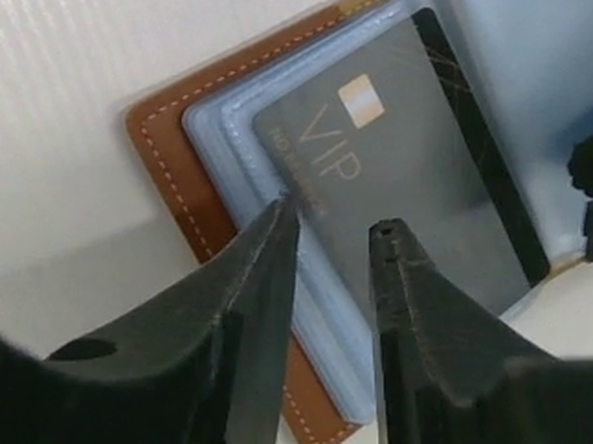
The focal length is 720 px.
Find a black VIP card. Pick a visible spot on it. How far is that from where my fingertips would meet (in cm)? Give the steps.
Where the fingertips would meet: at (335, 235), depth ≈ 14.9 cm
Black VIP card: at (384, 136), depth ≈ 17.3 cm
Ahead = object depth - fingertip depth = 17.3 - 14.9 = 2.4 cm
Right of the fingertips ≈ 1.1 cm
Down from the fingertips ≈ -2.1 cm
Distance = sqrt(ahead^2 + right^2 + down^2) = sqrt(2.4^2 + 1.1^2 + (-2.1)^2) = 3.4 cm
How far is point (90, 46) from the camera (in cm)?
15.4
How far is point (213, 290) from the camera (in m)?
0.10
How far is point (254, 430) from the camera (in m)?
0.11
